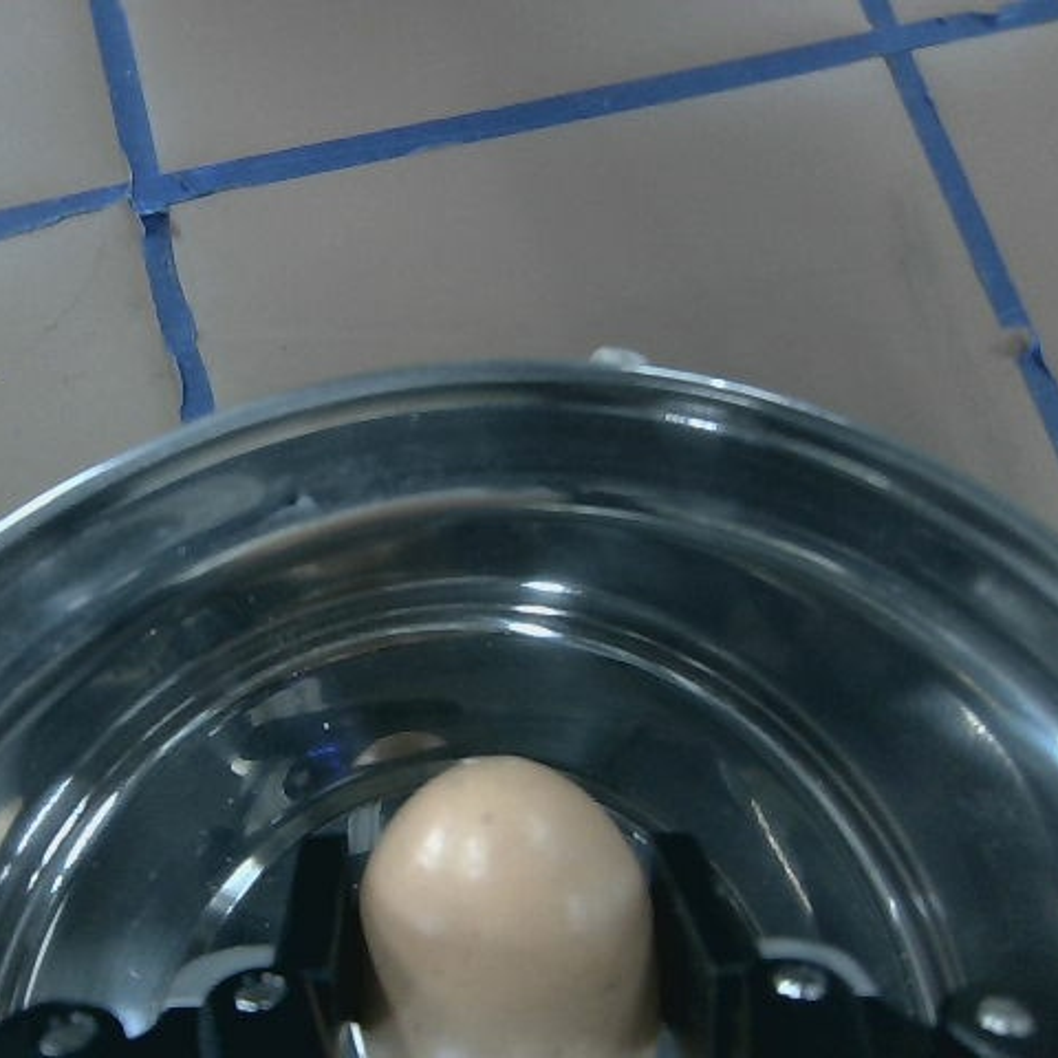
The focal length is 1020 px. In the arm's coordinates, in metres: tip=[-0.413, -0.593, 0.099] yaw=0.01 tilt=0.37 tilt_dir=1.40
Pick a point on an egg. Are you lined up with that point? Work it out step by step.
Egg: at (505, 893)
Going straight down, the gripper lands at: (495, 898)
Offset right in the image ≈ -0.003 m
Offset up in the image ≈ 0.003 m
Image right, in the arm's axes = (cos(yaw), sin(yaw)) = (cos(0.01), sin(0.01)) = (1.000, 0.010)
Image up, in the arm's axes = (-sin(yaw), cos(yaw)) = (-0.010, 1.000)
Move = offset right * image right + offset up * image up = -0.003 * (1.000, 0.010) + 0.003 * (-0.010, 1.000) = (-0.003, 0.003) m
New position = tip + move = (-0.413, -0.593) + (-0.003, 0.003) = (-0.416, -0.590) m
Distance to move = sqrt((-0.003)^2 + 0.003^2) = 0.004 m
Lined up (within 0.02 m)? 0.004 < 0.02, so yes
